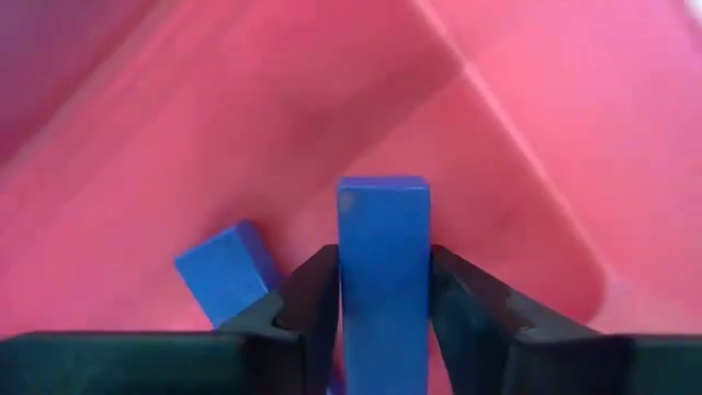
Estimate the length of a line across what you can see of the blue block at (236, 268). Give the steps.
Actual span ≈ 2.6 cm
Opposite edges: (194, 294), (267, 250)
Span in the image = √((267 - 194)² + (294 - 250)²) = 85 px
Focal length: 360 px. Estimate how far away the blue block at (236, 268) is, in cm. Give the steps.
Distance from the camera = focal length × actual span / span in the image = 360 × 2.6 / 85 = 11.0 cm
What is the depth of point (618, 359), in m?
0.04
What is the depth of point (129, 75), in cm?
11.6
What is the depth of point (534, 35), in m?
0.10
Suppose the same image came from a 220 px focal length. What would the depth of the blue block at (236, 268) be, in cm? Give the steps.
Distance from the camera = focal length × actual span / span in the image = 220 × 2.6 / 85 = 6.7 cm
